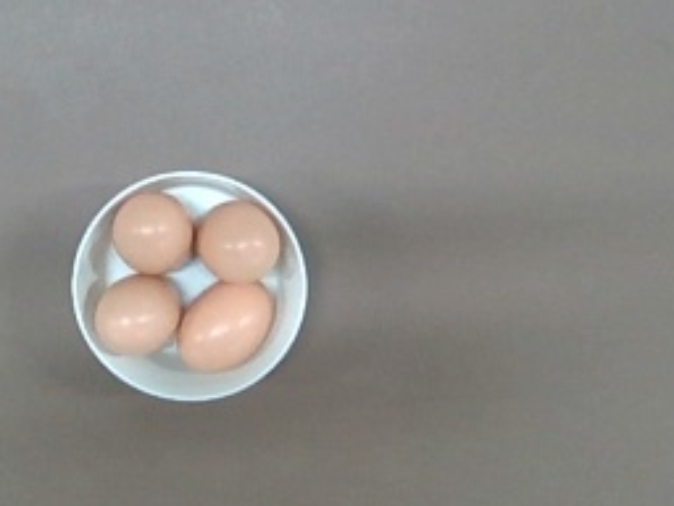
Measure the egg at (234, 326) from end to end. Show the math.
True size ≈ 4.6 cm
Endpoints: (180, 326), (269, 326)
Size in the image = 269 - 180 = 89 px
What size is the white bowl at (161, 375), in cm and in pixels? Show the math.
True size ≈ 12.1 cm
Endpoints: (72, 287), (306, 287)
Size in the image = 306 - 72 = 234 px
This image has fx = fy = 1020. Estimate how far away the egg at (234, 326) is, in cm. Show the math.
Depth = focal length * true size / size in the image = 1020 * 4.6 / 89 = 52.7 cm
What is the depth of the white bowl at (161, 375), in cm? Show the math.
Depth = focal length * true size / size in the image = 1020 * 12.1 / 234 = 52.7 cm
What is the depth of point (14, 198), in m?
0.557
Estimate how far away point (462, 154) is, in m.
0.556
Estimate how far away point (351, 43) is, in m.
0.548
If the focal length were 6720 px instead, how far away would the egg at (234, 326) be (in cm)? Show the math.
Depth = focal length * true size / size in the image = 6720 * 4.6 / 89 = 347.3 cm
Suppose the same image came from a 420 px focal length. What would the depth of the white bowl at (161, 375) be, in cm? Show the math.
Depth = focal length * true size / size in the image = 420 * 12.1 / 234 = 21.7 cm
